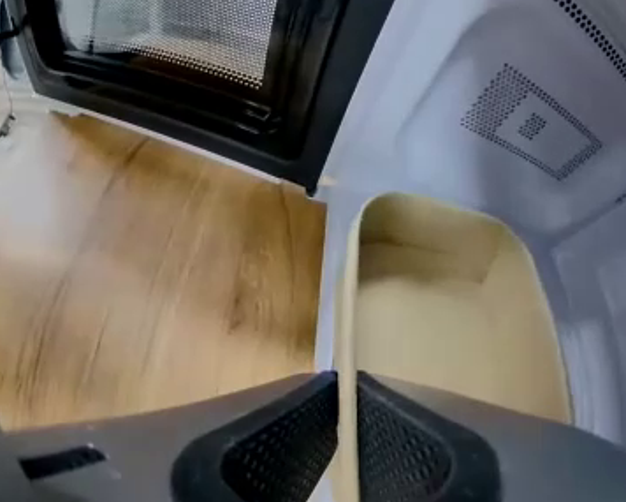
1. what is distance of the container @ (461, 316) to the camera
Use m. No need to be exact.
0.14m
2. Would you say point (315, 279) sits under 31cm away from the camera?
yes
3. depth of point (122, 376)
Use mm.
139mm
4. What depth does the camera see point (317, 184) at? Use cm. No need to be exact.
21cm
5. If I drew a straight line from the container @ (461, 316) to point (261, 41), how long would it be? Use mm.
208mm
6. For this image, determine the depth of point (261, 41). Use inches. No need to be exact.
5in
